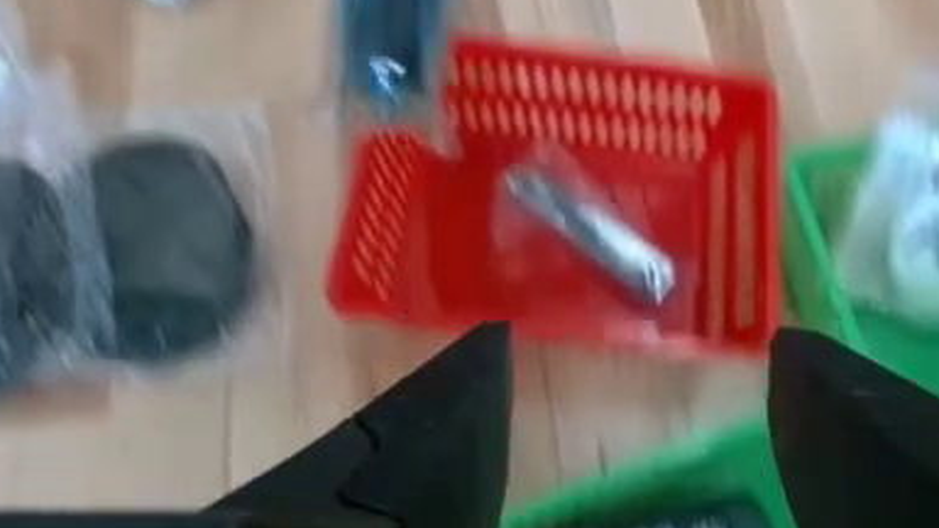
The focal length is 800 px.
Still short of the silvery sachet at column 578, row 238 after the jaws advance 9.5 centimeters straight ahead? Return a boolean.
True

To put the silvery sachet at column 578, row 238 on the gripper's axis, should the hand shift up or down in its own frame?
In the end effector's frame, the vertical direction toward the silvery sachet at column 578, row 238 is down.

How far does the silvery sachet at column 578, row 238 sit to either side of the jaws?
0.6 centimeters to the left to line up with the silvery sachet at column 578, row 238.

